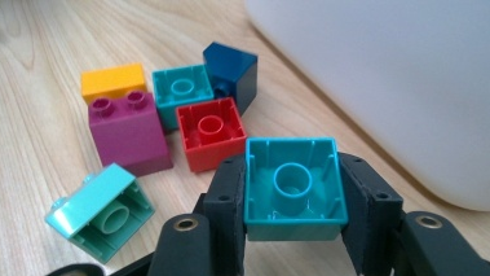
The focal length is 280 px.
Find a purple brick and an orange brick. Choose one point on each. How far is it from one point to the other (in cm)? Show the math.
Purple brick: pixel (128, 134), depth ≈ 13.8 cm
Orange brick: pixel (114, 80), depth ≈ 15.0 cm
Difference in the image plane ≈ 3.3 cm
Depth difference = 15.0 − 13.8 = 1.2 cm
Straight-line distance = √(difference in the image plane² + depth difference²) = √(3.3² + 1.2²) = 3.5 cm
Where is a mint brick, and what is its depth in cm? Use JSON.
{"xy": [100, 211], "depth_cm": 11.3}
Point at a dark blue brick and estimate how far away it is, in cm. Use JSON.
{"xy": [232, 73], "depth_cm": 15.8}
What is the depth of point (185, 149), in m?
0.136
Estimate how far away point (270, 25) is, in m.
0.205
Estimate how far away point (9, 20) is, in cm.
23.4
